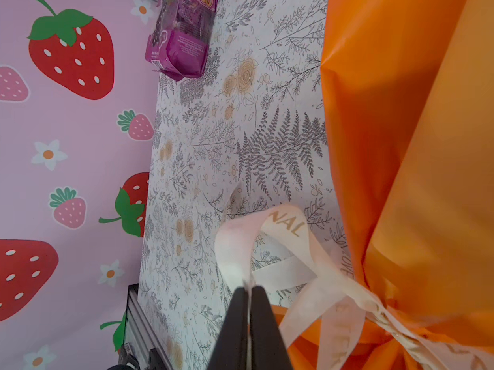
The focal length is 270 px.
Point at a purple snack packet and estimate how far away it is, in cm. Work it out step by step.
Position in the image: (178, 42)
Edges: (159, 11), (213, 22)
Apparent span = √((213 − 159)² + (22 − 11)²) = 55 px
Physical span ≈ 9.2 cm
Depth = focal length × physical span ÷ apparent span = 270 × 9.2 ÷ 55 = 45.2 cm
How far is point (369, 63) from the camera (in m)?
0.148
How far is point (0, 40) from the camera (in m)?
0.534
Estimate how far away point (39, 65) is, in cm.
57.4
